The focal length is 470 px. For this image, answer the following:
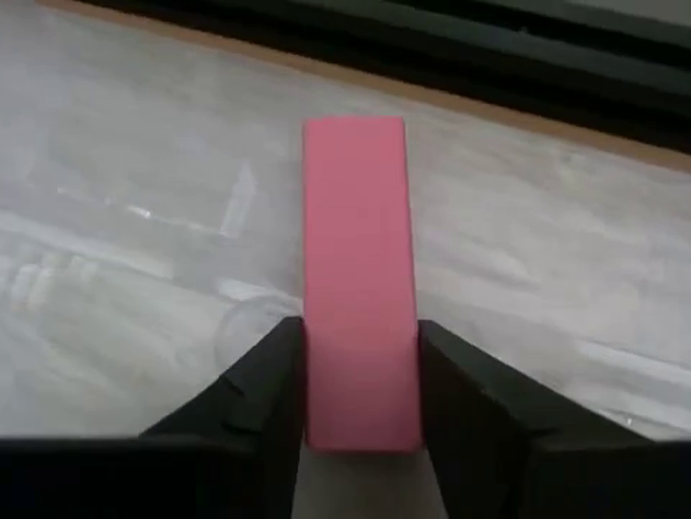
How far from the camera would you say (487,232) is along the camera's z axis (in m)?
0.118

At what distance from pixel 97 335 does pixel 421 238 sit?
0.273 feet

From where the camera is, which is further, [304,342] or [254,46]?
[254,46]

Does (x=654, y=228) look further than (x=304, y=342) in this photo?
Yes

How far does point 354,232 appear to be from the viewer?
4.06 inches

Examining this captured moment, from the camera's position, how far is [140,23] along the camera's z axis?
129 millimetres

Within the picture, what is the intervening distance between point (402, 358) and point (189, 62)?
0.098 metres

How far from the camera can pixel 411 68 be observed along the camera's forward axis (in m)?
0.127

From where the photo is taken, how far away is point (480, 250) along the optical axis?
117 millimetres

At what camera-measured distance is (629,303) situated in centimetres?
11.5

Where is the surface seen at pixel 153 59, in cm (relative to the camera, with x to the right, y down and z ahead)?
(-5.4, -5.6, 12.7)

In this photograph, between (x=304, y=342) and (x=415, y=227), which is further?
(x=415, y=227)

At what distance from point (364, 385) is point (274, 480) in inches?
1.26

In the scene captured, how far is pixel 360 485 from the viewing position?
0.340ft

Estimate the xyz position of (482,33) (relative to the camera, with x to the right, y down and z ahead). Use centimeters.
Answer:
(3.6, -5.9, 12.5)

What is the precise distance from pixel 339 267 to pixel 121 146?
70 mm

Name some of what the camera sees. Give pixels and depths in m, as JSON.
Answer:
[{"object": "pink bar", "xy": [353, 260], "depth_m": 0.101}]

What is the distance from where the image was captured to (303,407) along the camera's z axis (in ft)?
0.298
